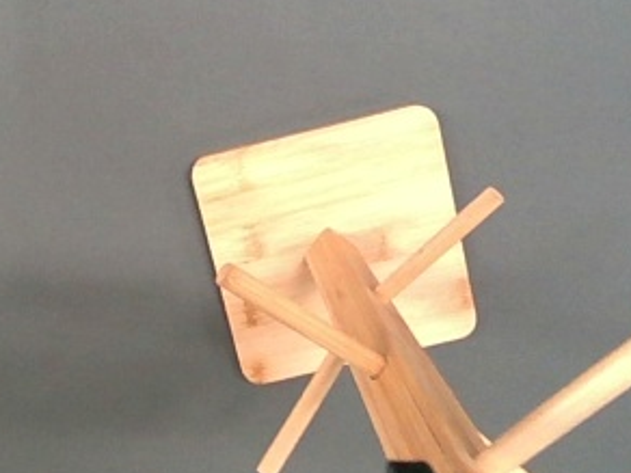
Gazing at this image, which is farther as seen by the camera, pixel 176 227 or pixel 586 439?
pixel 586 439

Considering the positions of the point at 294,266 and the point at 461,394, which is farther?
the point at 461,394

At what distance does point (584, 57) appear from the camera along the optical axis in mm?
564

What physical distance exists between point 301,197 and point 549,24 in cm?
19.2

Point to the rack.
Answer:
(368, 325)

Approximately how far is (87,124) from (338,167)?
16.5cm

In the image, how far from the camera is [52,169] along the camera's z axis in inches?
20.98

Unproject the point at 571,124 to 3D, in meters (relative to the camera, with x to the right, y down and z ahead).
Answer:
(0.164, -0.074, 0.573)

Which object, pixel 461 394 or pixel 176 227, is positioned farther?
pixel 461 394

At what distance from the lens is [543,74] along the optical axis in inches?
22.16

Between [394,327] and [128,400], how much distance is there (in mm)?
269

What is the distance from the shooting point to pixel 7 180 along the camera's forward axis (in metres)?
0.530

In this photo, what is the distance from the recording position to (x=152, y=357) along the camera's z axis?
1.878 ft

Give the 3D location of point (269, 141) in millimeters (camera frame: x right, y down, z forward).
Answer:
(-31, -61, 538)

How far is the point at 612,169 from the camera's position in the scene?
22.98 inches

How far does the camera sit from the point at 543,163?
576 mm

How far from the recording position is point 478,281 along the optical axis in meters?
0.590

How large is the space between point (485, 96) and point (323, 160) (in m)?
0.114
